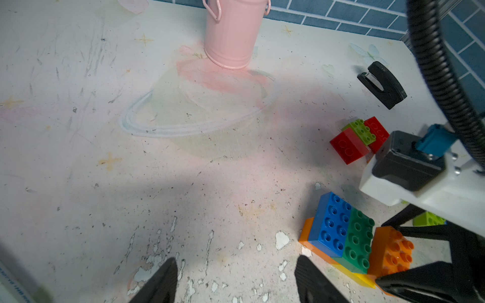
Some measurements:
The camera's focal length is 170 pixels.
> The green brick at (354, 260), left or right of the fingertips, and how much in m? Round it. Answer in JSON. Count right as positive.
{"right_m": 0.13}
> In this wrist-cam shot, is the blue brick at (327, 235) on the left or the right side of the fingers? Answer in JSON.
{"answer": "right"}
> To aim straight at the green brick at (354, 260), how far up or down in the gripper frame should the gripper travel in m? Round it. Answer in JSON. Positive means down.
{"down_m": 0.09}
